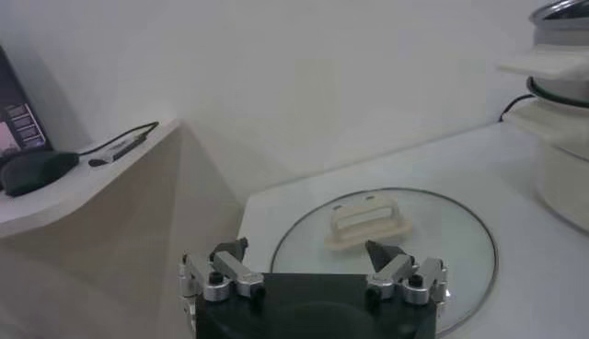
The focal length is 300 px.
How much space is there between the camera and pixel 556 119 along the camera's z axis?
0.281m

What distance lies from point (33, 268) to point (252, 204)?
56.1 centimetres

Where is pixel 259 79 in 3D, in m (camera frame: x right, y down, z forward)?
(-0.068, -0.167, 0.557)

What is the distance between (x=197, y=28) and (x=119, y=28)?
0.441ft

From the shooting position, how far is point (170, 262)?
0.709 meters

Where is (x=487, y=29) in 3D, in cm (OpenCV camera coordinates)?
(33.9, -24.9, 53.1)

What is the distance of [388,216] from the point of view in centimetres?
37.8

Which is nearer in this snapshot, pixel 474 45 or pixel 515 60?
pixel 515 60

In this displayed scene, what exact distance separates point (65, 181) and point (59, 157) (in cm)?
5.4

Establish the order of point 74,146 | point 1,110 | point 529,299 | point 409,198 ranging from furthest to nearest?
point 74,146 → point 1,110 → point 409,198 → point 529,299

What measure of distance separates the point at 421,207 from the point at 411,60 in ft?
0.918

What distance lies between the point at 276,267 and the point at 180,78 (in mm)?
379

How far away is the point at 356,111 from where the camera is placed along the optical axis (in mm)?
586

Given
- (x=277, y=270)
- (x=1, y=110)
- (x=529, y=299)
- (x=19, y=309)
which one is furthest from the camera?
(x=19, y=309)

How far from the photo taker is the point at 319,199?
54.4 centimetres

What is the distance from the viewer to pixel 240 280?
15.5 centimetres

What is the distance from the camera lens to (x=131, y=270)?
28.10 inches

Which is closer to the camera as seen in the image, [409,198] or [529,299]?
[529,299]

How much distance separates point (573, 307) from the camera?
10.29 inches

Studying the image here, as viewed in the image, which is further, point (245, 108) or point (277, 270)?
point (245, 108)

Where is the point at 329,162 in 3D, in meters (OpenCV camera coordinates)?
(0.070, -0.017, 0.628)

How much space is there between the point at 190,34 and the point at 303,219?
14.66 inches

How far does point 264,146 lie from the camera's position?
610 millimetres
